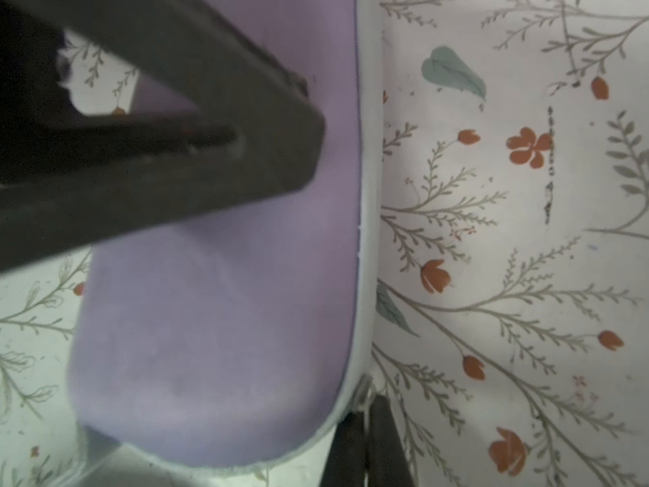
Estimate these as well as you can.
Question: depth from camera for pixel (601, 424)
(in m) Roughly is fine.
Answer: 0.09 m.

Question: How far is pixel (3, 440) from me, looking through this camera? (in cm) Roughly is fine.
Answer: 15 cm.

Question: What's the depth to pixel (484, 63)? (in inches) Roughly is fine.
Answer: 5 in.

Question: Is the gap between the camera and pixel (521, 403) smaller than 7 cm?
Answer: Nope.

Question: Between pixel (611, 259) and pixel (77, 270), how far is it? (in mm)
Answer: 219 mm.

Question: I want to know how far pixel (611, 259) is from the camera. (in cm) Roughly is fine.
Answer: 10 cm.

